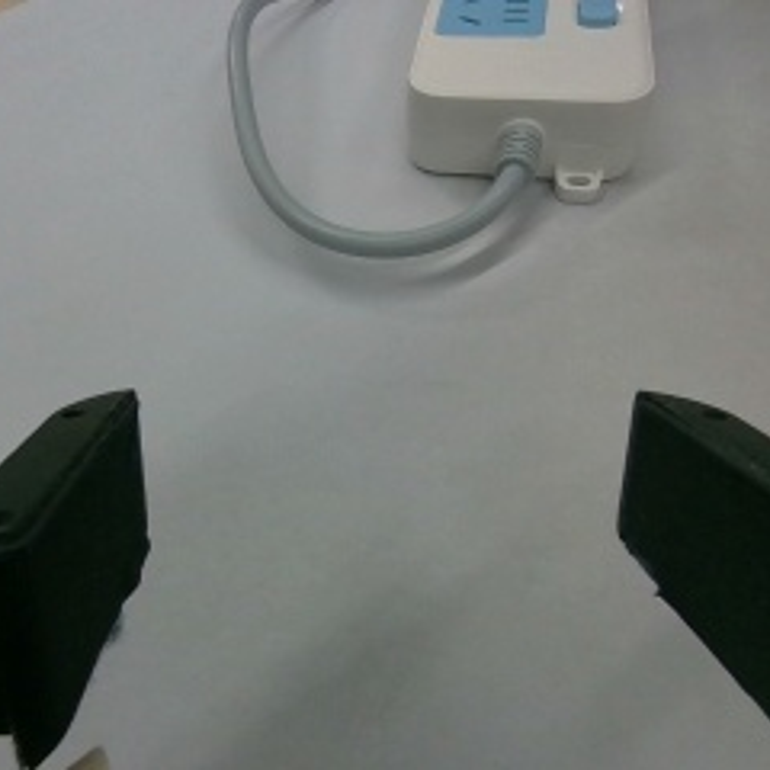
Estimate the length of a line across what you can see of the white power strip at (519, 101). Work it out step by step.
Physical size ≈ 6.5 cm
Edge pixels: (412, 101), (646, 101)
Size in pixels = 646 − 412 = 234 px
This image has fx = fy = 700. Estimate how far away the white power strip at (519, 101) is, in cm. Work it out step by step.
Depth = focal length × physical size / size in pixels = 700 × 6.5 / 234 = 19.4 cm
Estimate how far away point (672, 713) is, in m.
0.124
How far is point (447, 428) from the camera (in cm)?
16.6
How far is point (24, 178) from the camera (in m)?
0.249
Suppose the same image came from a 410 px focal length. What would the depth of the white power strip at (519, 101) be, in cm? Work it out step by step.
Depth = focal length × physical size / size in pixels = 410 × 6.5 / 234 = 11.4 cm
